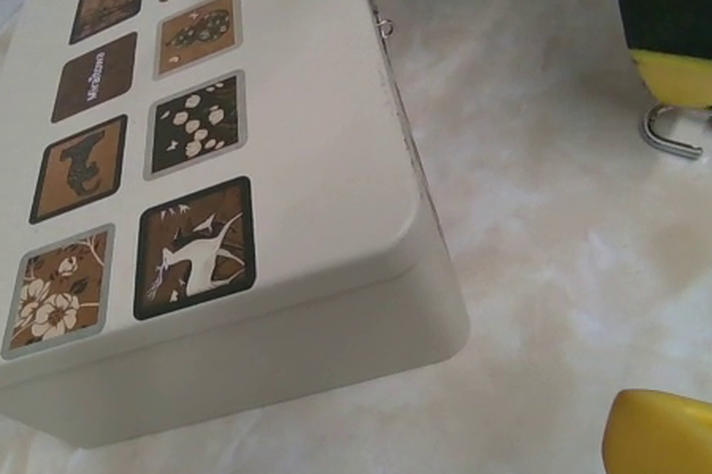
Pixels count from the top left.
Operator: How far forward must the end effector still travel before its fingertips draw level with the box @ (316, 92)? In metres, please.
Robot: 0.12 metres
